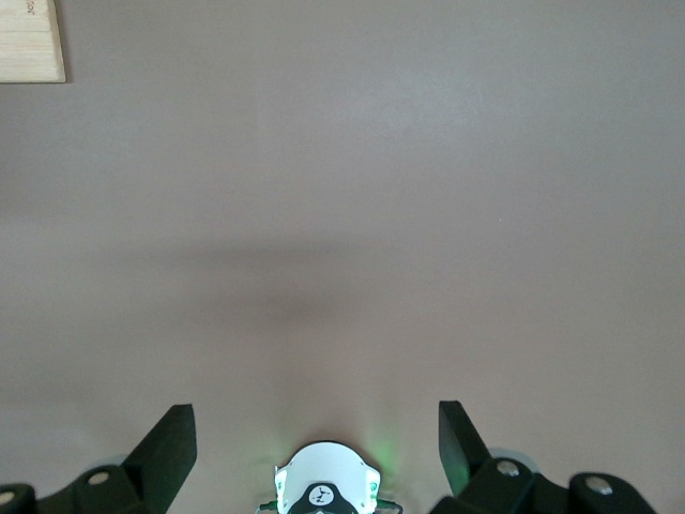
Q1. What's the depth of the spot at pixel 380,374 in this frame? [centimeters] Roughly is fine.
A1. Estimated at 70 centimeters.

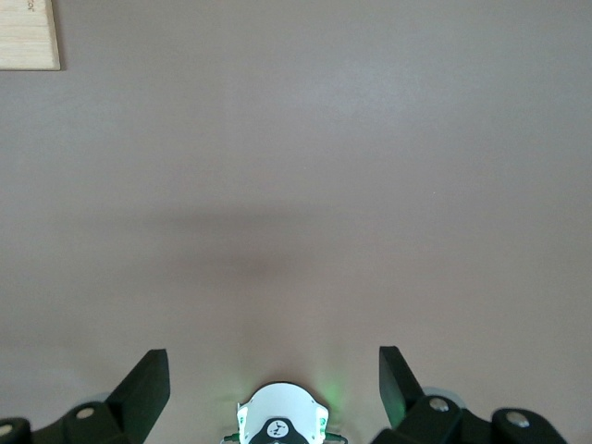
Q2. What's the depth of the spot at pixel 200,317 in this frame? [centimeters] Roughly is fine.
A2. Estimated at 70 centimeters.

